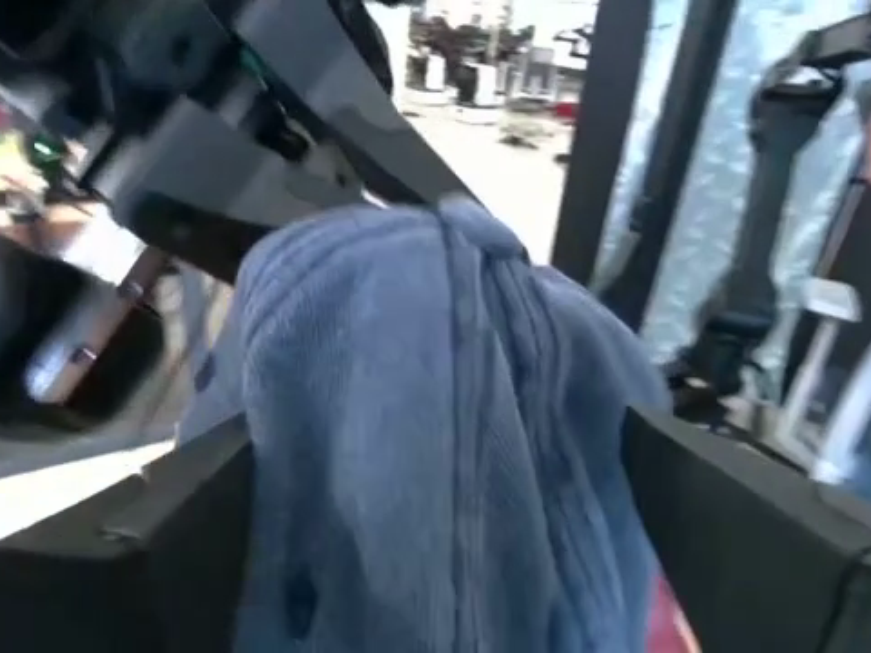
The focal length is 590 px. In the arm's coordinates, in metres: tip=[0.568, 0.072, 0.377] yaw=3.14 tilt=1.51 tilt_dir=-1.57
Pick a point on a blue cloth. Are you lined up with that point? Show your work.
Blue cloth: pixel (434, 374)
Where the gripper would land if lowered straight down: (470, 433)
Gap right in the picture ≈ -0.007 m
Gap up in the picture ≈ -0.010 m (measured parallel to the ground, though from here the point appears above the landing spot)
Picture right, in the arm's axes = (cos(yaw), sin(yaw)) = (cos(3.14), sin(3.14)) = (-1.000, 0.002)
Picture up, in the arm's axes = (-sin(yaw), cos(yaw)) = (-0.002, -1.000)
Move = gap right · picture right + gap up · picture up = -0.007 · (-1.000, 0.002) + (-0.010) · (-0.002, -1.000) = (0.007, 0.010) m
Goal = tip + move = (0.568, 0.072) + (0.007, 0.010) = (0.575, 0.082) m
Distance to move = √(0.007² + 0.010²) = 0.012 m
Lined up (within 0.02 m)? 0.012 < 0.02, so yes
